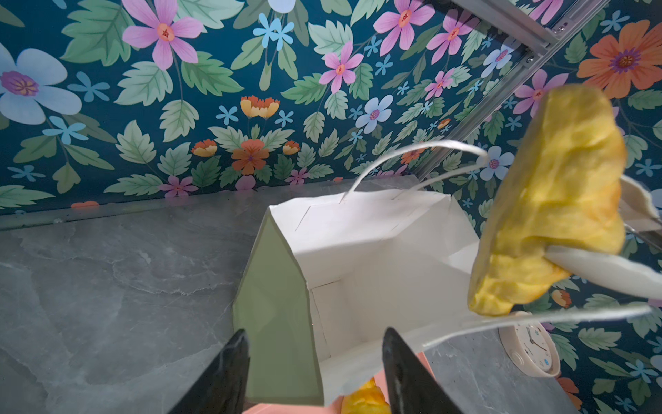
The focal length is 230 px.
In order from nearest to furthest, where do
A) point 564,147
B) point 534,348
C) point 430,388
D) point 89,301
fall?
point 430,388 → point 564,147 → point 89,301 → point 534,348

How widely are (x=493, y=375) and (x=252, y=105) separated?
2.210 feet

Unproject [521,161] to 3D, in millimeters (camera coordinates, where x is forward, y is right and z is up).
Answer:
(124, 110, 24)

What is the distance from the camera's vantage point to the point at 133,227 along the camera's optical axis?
364 mm

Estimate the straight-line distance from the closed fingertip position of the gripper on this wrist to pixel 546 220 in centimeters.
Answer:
12.2

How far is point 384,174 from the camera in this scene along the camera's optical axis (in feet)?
2.403

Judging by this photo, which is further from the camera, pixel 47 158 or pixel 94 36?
pixel 47 158

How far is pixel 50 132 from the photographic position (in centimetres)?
27.4

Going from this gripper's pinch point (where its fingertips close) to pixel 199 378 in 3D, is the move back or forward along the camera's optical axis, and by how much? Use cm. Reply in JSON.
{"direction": "back", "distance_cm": 2.5}

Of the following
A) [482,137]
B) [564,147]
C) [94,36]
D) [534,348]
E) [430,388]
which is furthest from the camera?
[482,137]

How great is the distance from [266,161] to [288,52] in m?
0.194

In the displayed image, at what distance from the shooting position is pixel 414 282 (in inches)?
11.38

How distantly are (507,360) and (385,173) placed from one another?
0.515 m

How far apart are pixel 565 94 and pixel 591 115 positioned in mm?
14

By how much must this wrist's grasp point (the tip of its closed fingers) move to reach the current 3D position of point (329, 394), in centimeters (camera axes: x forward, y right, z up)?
(2.7, 0.7, -4.0)

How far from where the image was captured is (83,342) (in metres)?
0.279

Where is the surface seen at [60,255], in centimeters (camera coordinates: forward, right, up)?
(31.2, -34.8, -5.9)

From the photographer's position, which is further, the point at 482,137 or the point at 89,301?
the point at 482,137

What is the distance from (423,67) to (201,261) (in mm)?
518

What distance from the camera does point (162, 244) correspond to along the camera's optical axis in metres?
0.368

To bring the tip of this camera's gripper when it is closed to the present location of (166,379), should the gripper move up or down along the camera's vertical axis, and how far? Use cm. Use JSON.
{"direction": "down", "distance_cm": 14.9}

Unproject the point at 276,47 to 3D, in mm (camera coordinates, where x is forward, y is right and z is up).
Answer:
(305, -54, 199)

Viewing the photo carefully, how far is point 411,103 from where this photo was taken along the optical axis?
0.510 m

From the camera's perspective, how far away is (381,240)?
30.9 centimetres

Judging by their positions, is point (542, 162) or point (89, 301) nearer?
point (542, 162)

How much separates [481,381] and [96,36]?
0.763 meters

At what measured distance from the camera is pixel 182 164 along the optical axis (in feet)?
1.269
